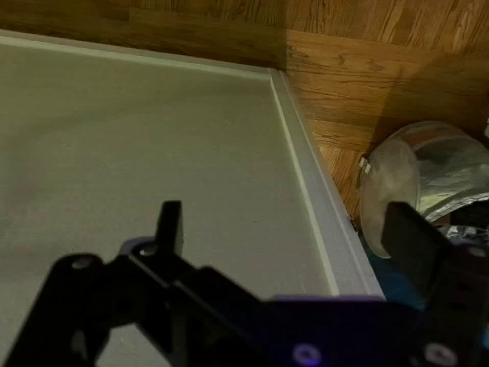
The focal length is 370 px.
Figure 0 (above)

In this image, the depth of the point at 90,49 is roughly 122.6 centimeters.
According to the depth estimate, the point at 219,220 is 56.1 centimeters from the camera.
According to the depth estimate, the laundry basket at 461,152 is 138.0 centimeters from the camera.
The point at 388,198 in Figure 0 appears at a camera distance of 144.9 centimeters.
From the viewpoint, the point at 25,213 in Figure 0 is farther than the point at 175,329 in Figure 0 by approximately 39.3 centimeters.
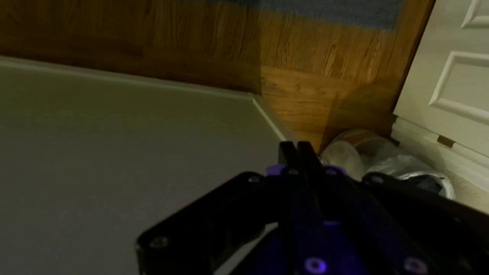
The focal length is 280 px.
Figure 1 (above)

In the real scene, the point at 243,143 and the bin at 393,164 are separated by 89.8 centimeters, point to point.
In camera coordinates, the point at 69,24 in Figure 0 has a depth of 133.6 centimeters.
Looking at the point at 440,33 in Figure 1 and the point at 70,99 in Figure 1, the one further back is the point at 440,33 in Figure 1.
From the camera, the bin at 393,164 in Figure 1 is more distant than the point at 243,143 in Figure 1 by 54.5 centimeters.
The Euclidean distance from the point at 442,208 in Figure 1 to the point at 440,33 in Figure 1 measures 174.4 centimeters.
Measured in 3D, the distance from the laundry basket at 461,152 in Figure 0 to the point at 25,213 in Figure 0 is 139.0 centimeters.
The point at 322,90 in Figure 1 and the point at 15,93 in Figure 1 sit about 132.4 centimeters from each other.
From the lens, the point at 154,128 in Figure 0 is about 80.5 centimeters away.
